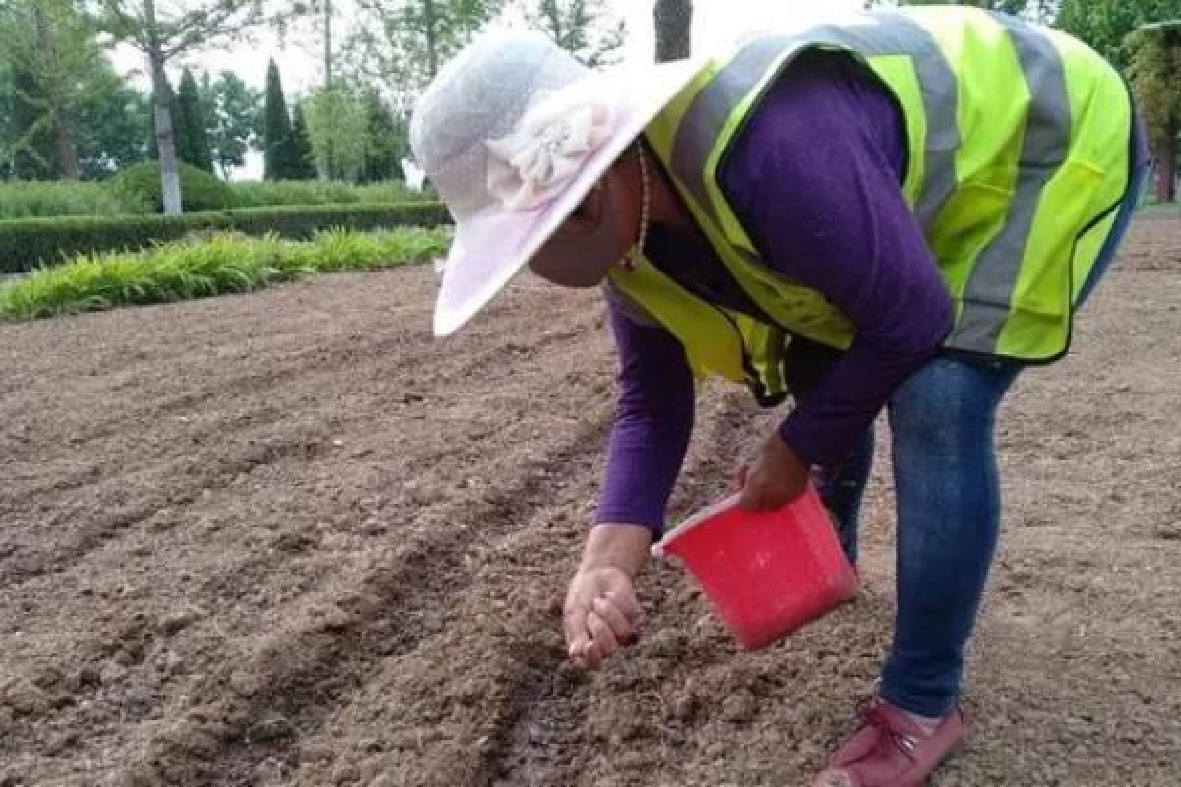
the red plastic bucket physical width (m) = 0.22
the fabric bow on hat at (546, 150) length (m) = 0.14
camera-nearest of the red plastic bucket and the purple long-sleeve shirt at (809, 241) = purple long-sleeve shirt
